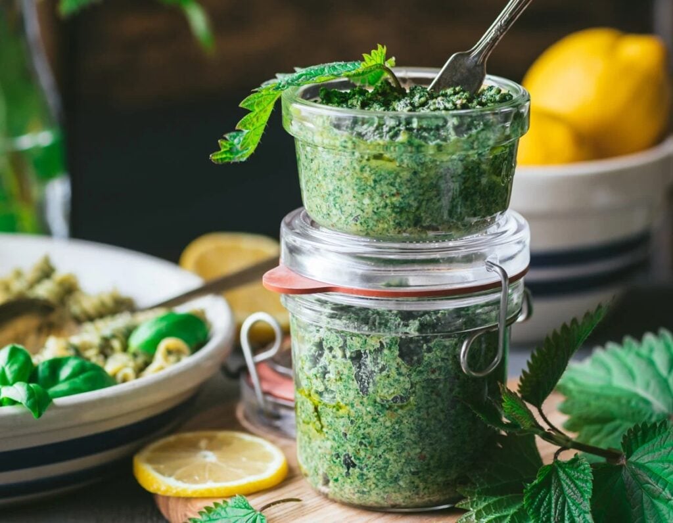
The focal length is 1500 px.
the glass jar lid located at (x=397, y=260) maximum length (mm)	77
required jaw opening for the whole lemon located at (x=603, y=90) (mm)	62
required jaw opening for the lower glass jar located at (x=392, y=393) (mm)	67
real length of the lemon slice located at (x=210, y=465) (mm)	50
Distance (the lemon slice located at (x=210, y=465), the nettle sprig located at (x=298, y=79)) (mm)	135
